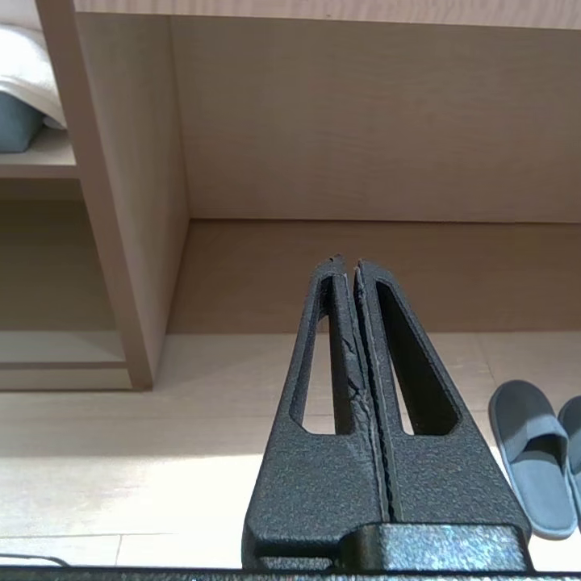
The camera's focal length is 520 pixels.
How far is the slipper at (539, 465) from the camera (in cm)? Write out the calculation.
True size ≈ 26.2 cm
Edge pixels: (512, 380), (563, 537)
Size in the image = √((563 - 512)² + (537 - 380)²) = 165 px
Distance = focal length · true size / size in the image = 520 · 26.2 / 165 = 82.6 cm
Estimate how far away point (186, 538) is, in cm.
72.2
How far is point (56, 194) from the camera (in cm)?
119.3
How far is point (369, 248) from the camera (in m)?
1.25
